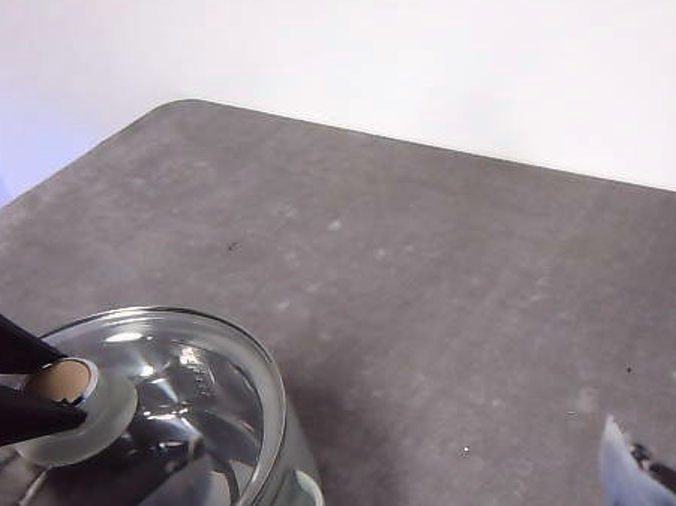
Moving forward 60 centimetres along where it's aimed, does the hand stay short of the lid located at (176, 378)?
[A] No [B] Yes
A
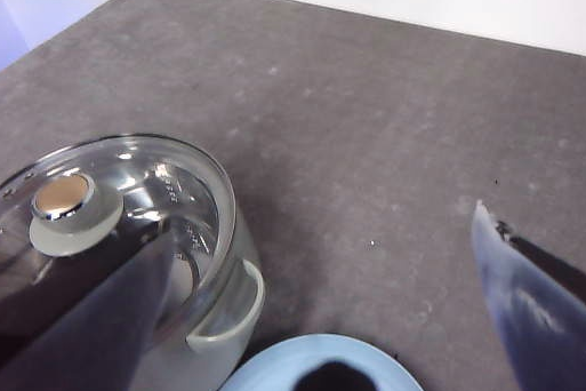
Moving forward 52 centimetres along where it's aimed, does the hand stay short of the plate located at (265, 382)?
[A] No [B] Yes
A
